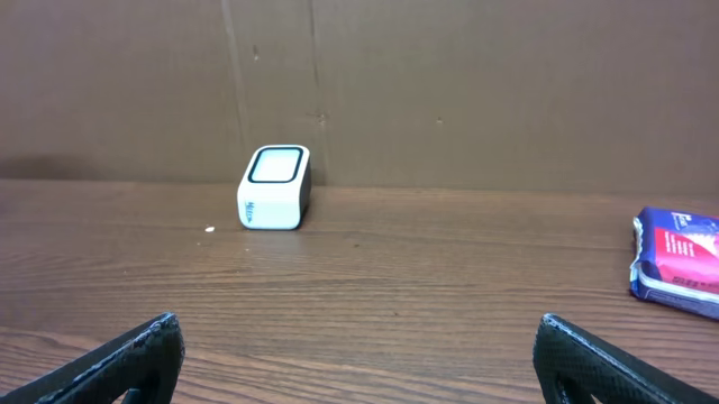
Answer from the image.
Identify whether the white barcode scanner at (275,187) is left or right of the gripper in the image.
I'm going with left.

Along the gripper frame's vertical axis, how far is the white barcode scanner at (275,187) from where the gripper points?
It's 12.4cm down.

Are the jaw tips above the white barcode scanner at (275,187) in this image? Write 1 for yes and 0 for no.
0.

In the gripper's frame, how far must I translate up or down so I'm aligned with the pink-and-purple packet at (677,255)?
It's 11.5cm down.

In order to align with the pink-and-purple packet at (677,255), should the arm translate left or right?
I'm going with right.

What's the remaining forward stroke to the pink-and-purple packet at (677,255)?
Estimated 21.4cm.

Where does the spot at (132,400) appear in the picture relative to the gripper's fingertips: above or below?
In the picture, the spot at (132,400) is below the gripper's fingertips.

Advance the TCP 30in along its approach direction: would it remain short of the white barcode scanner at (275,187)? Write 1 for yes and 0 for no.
0

